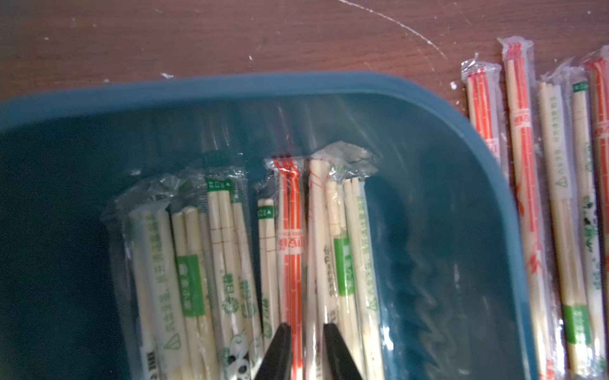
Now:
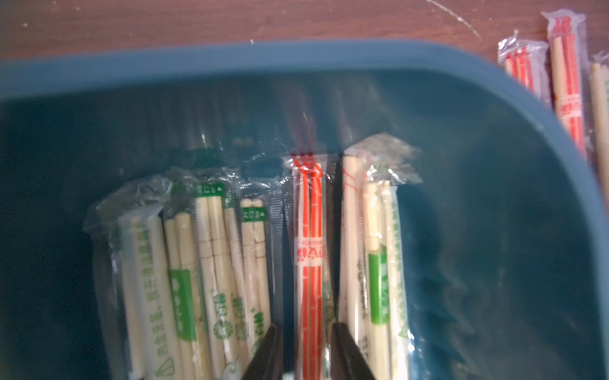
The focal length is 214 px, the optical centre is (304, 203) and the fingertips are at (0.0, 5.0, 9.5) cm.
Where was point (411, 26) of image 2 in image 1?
[388, 47]
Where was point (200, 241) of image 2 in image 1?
[211, 228]
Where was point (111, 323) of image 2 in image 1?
[125, 303]
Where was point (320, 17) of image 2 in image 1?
[309, 38]
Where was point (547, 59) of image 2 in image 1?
[502, 78]
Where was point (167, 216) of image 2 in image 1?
[175, 210]
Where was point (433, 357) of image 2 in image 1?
[405, 331]
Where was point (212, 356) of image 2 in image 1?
[221, 327]
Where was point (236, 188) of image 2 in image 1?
[242, 184]
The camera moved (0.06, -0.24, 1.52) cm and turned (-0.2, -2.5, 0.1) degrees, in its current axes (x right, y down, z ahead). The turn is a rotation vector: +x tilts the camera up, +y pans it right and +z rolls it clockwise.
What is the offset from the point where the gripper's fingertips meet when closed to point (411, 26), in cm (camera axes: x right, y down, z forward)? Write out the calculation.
Same point in image 1: (388, 47)
Lens distortion: small
With the camera's turn undone = (388, 47) rotated by (0.2, 2.5, -0.1) degrees = (399, 43)
Disparity in y = 43 - 26 = 17 px
Pixels from centre = 43 - 203 = -160 px
Depth = (focal length * move down - pixels from centre * move ahead) / disparity = (214 * (-0.24) - (-160) * 1.52) / 17 = (-51.36 - (-243.2)) / 17 = 191.84 / 17 = 11.3 cm
Right of the camera: about 5.7 cm
Down from the camera: about -8.8 cm
From the fingertips = (right, down, depth) - fingertips = (5.7, -8.8, 11.3) - (0.0, 5.0, 9.5) = (5.7, -13.8, 1.8) cm
If I closed now, would that point be between the fingertips? no
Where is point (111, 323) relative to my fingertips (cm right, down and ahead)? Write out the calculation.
Same point in image 1: (125, 303)
Lens distortion: small
With the camera's turn undone = (125, 303) rotated by (0.2, 2.5, -0.1) degrees = (141, 299)
Disparity in x = 141 - 111 = 30 px
Pixels from centre = 141 - 304 = -163 px
Depth = (focal length * move right - pixels from centre * move ahead) / disparity = (214 * 0.06 - (-163) * 1.52) / 30 = (12.84 - (-247.76)) / 30 = 260.6 / 30 = 8.7 cm
Right of the camera: about -7.9 cm
Down from the camera: about 4.6 cm
From the fingertips = (right, down, depth) - fingertips = (-7.9, 4.6, 8.7) - (0.0, 5.0, 9.5) = (-7.9, -0.4, -0.8) cm
If I closed now, would that point be between the fingertips? no
